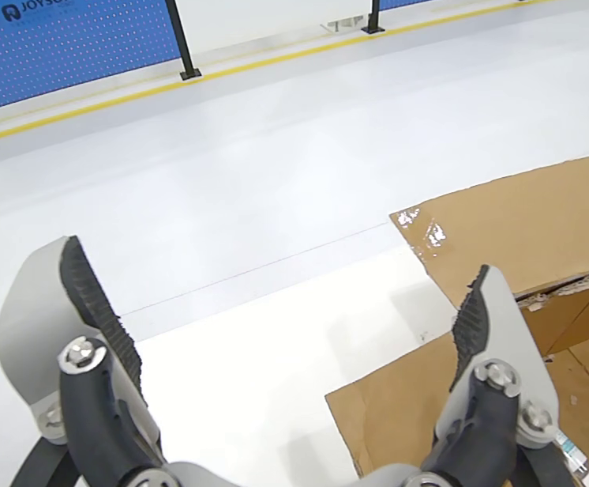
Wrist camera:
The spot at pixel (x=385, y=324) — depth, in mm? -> approximately 461 mm
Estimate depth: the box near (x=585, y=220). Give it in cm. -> approximately 33 cm
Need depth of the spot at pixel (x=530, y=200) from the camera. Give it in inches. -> approximately 14 in
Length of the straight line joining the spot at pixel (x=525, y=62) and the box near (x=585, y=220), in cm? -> approximately 264 cm
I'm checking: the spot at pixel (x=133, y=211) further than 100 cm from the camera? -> yes
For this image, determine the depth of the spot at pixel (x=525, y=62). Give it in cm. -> approximately 239 cm
